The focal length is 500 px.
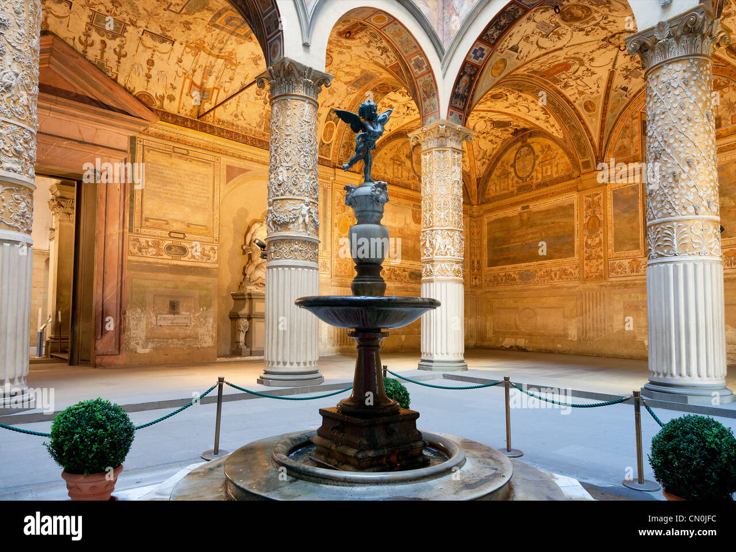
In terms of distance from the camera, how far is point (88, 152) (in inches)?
468

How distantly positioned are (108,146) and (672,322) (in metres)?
12.5

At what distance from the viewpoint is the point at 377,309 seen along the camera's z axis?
3679 mm

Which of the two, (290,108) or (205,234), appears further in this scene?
(205,234)

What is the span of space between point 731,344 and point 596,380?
5.87 metres

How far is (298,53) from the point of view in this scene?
9.15 meters

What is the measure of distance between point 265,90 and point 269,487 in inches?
525

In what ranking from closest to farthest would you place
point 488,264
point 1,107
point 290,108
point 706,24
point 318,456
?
1. point 318,456
2. point 1,107
3. point 706,24
4. point 290,108
5. point 488,264

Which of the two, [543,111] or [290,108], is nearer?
[290,108]

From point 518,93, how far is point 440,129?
5.95 meters

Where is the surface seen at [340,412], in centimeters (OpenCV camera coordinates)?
(-23, 112, 406)

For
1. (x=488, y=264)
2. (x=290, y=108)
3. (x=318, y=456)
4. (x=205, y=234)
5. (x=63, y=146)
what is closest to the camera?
(x=318, y=456)

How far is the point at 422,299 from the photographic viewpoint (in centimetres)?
372

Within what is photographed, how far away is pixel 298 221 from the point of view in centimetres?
895

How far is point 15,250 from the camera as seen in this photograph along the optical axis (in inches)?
230

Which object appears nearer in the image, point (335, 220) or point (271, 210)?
point (271, 210)

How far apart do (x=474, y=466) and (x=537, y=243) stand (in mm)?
15839

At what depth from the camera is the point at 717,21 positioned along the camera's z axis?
24.6 ft

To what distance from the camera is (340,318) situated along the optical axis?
3884mm

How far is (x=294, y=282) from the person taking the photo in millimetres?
8943

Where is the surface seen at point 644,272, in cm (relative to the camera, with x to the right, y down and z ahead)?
(830, -11, 1484)
